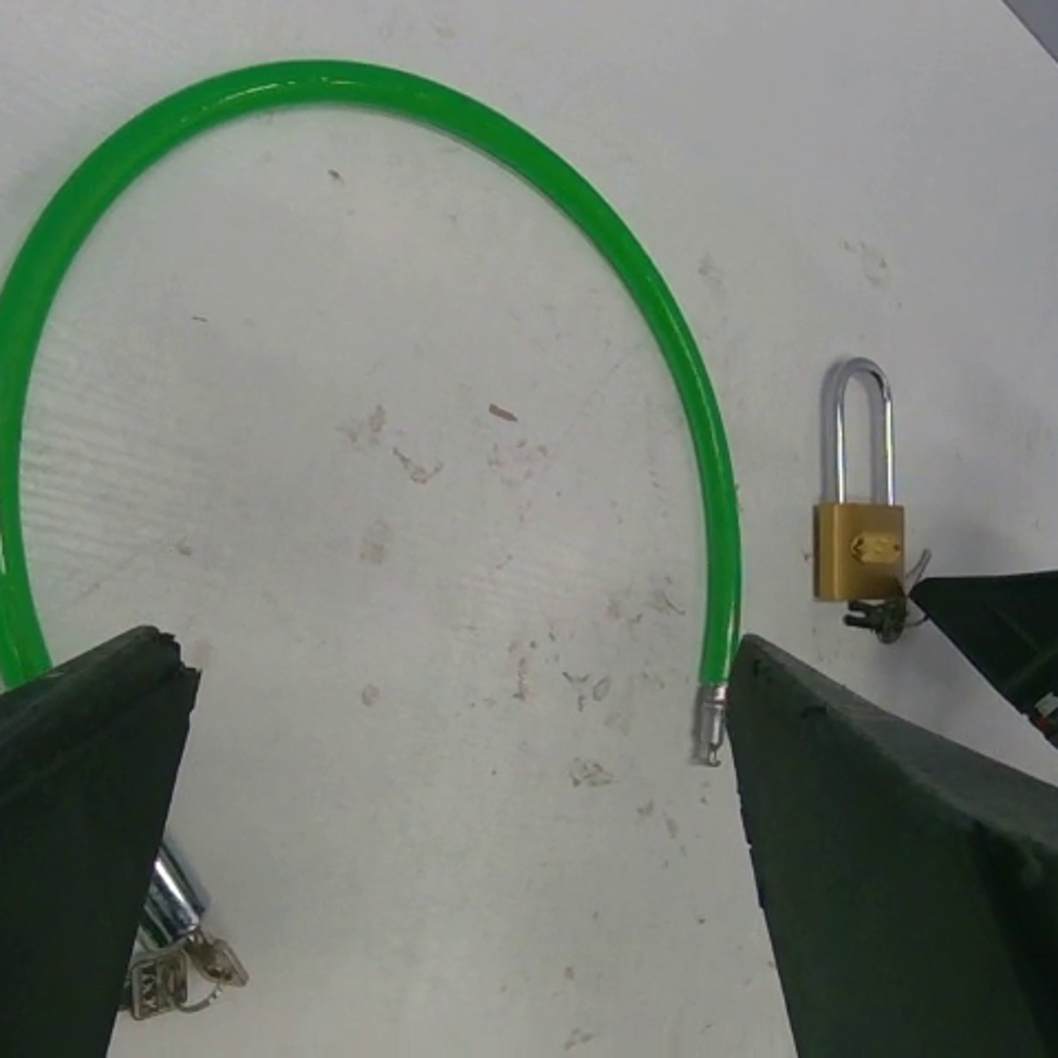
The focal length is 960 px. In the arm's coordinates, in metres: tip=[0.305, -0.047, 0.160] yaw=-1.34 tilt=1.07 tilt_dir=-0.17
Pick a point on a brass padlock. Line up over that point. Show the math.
Brass padlock: at (860, 549)
Going straight down, the gripper lands at: (160, 622)
Error right in the picture ≈ 0.310 m
Error up in the picture ≈ 0.030 m
Picture right, in the arm's axes = (cos(yaw), sin(yaw)) = (cos(-1.34), sin(-1.34)) = (0.229, -0.973)
Picture up, in the arm's axes = (-sin(yaw), cos(yaw)) = (0.973, 0.229)
Move = error right * picture right + error up * picture up = 0.310 * (0.229, -0.973) + 0.030 * (0.973, 0.229) = (0.100, -0.295) m
Goal = tip + move = (0.305, -0.047) + (0.100, -0.295) = (0.405, -0.342) m
Distance to move = sqrt(0.100^2 + (-0.295)^2) = 0.311 m
Lined up already (within 0.02 m)? 0.311 >= 0.02, so no
